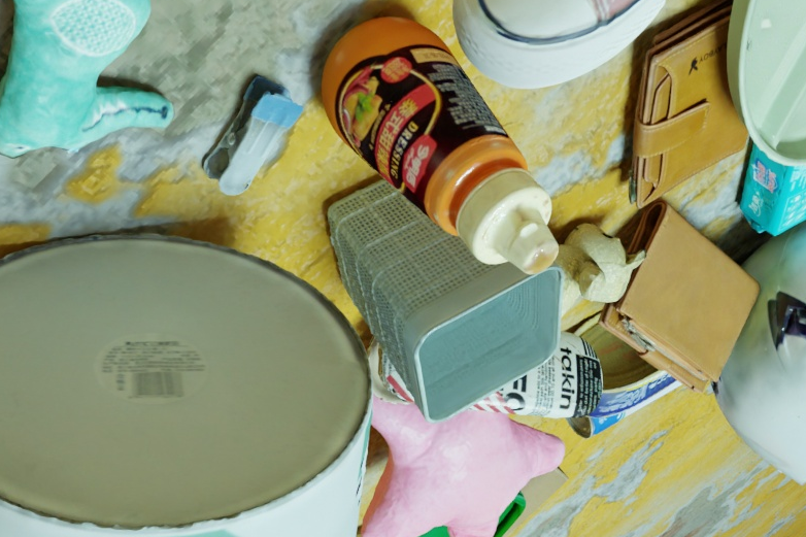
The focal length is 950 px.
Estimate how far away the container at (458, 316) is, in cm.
52.4
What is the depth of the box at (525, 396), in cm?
64.7
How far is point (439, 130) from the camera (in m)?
0.39
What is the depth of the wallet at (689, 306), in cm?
72.9
